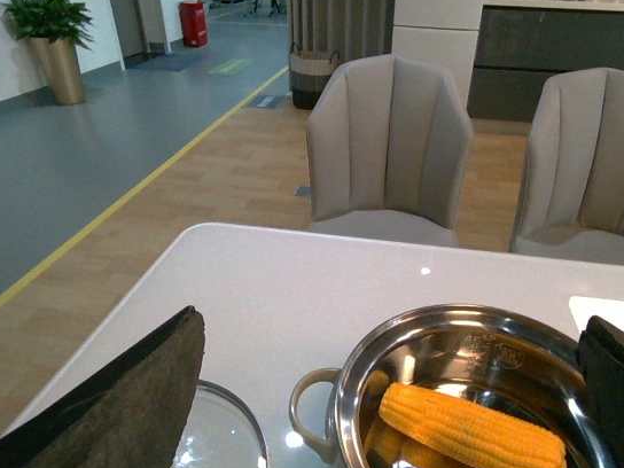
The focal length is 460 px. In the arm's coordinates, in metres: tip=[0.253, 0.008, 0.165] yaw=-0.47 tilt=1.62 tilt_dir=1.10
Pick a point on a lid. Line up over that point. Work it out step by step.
Lid: at (217, 453)
Going straight down, the gripper lands: below the image
Offset right in the image ≈ -0.129 m
Offset up in the image ≈ 0.225 m
Image right, in the arm's axes = (cos(yaw), sin(yaw)) = (cos(-0.47), sin(-0.47)) = (0.892, -0.453)
Image up, in the arm's axes = (-sin(yaw), cos(yaw)) = (0.453, 0.892)
Move = offset right × image right + offset up × image up = -0.129 × (0.892, -0.453) + 0.225 × (0.453, 0.892) = (-0.013, 0.259) m
Goal = tip + move = (0.253, 0.008) + (-0.013, 0.259) = (0.240, 0.267) m
Distance to move = √((-0.013)² + 0.259²) = 0.259 m
Lined up before moving (within 0.02 m)? 0.259 ≥ 0.02, so no
